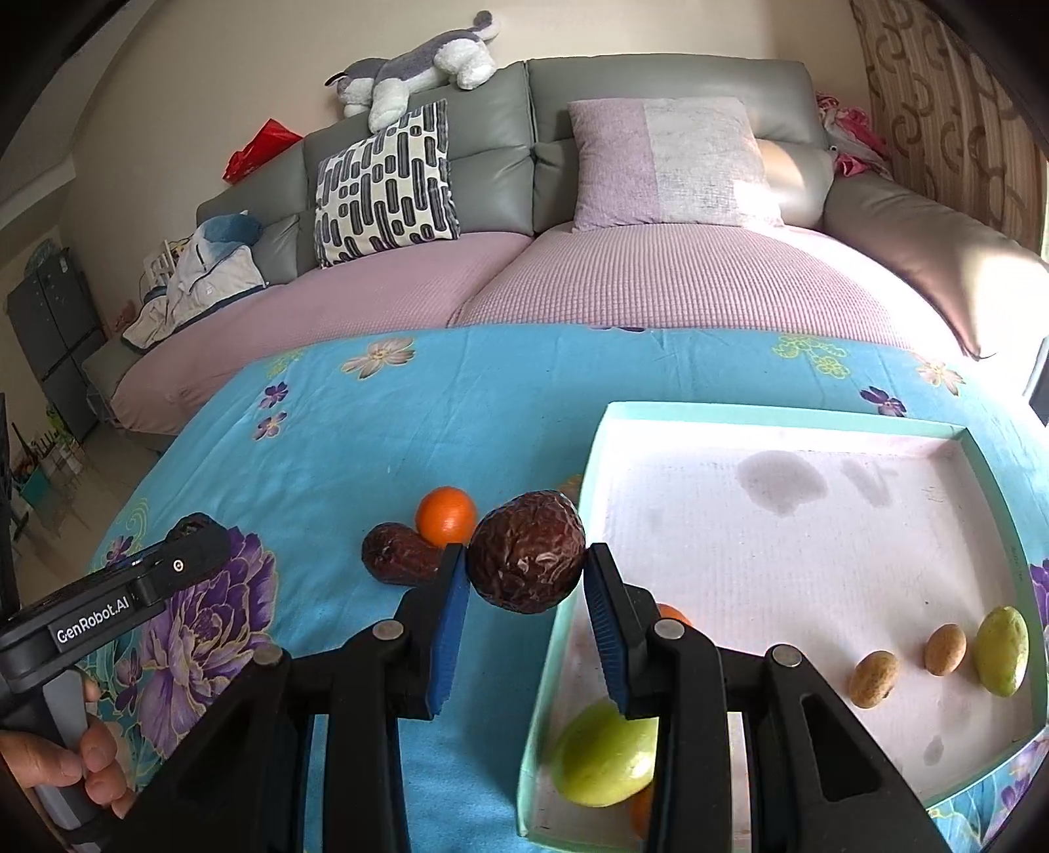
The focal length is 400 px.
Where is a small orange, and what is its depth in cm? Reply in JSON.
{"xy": [446, 516], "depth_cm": 21.1}
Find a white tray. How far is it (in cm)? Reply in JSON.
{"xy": [787, 417], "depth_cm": 21.2}
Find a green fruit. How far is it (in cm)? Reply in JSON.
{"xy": [604, 755], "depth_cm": 10.4}
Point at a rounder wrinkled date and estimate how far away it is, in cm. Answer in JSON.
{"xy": [525, 558], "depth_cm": 10.7}
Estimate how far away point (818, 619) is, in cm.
14.4
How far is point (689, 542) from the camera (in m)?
0.20
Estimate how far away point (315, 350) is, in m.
0.46
